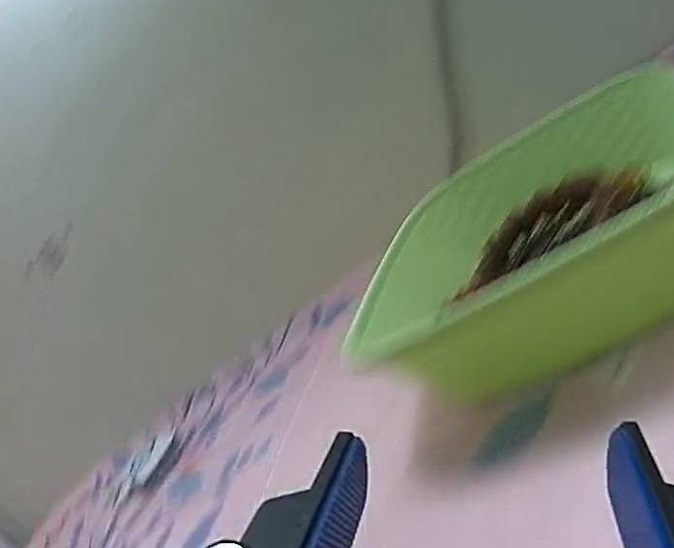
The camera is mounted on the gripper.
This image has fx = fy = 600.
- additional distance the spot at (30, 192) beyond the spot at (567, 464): 14 in
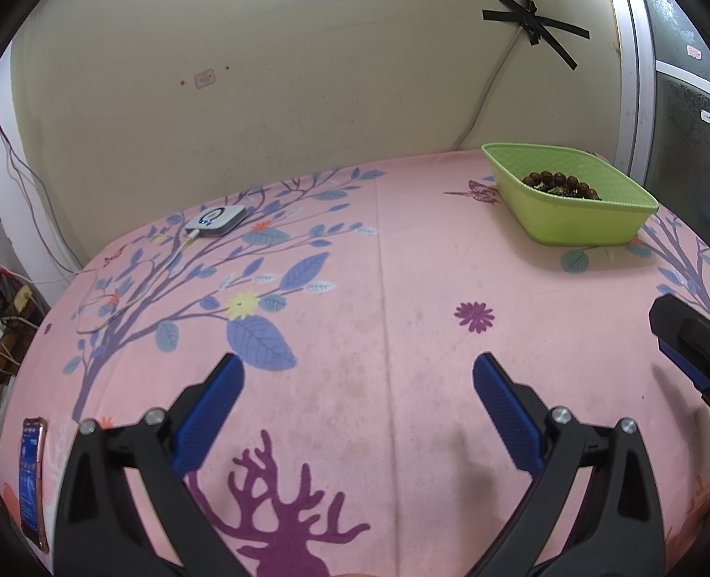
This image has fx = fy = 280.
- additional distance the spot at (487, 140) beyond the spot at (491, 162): 5 in
